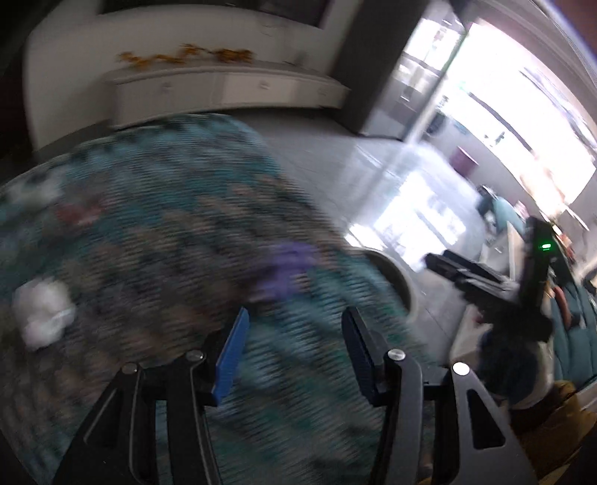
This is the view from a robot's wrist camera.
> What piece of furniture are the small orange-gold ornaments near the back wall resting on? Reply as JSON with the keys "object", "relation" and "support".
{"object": "orange-gold ornaments", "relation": "on", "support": "low white cabinet"}
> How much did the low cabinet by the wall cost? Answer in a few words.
Can't tell from the photo.
> At what distance from the camera does the purple crumpled scrap at x=287, y=269 appear in metres?
approximately 0.23 m
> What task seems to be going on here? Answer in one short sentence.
Grippers seem to be picking up crumpled scraps from a patterned bed or cover.
